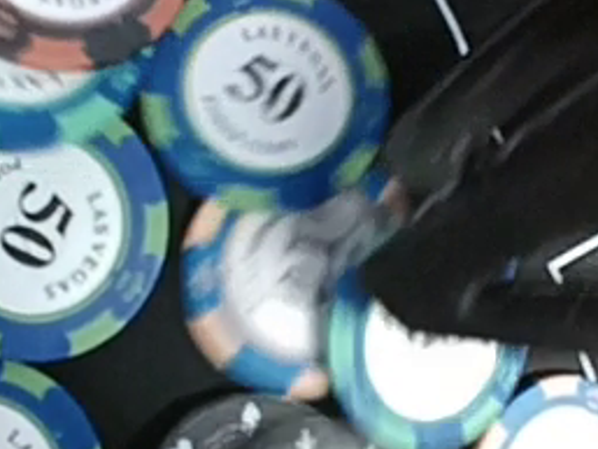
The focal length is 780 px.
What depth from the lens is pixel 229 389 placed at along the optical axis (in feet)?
0.398

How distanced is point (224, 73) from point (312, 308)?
39 mm

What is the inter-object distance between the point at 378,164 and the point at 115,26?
47 millimetres

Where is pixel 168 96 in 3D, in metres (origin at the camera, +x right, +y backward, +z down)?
(-0.020, -0.118, -0.020)

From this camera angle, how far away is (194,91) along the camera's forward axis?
0.119 metres

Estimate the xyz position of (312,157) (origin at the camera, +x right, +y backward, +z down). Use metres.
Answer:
(0.002, -0.124, -0.011)

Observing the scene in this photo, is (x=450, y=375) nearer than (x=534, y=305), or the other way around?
(x=534, y=305)

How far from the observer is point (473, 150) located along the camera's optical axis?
12.2 centimetres

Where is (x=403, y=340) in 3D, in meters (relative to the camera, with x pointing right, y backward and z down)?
(0.017, -0.123, 0.019)

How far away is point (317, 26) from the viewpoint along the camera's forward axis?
0.126 meters

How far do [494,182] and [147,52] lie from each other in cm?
5.9

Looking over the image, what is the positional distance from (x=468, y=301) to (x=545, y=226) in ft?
0.079

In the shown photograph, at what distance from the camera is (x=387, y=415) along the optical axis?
0.402 feet

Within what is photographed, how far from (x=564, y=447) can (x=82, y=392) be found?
0.088 metres

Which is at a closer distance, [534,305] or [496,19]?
[534,305]

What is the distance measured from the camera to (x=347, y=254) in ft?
0.409

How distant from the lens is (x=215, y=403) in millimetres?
118

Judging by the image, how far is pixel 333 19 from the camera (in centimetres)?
12.7

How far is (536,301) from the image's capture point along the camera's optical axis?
10.1 cm
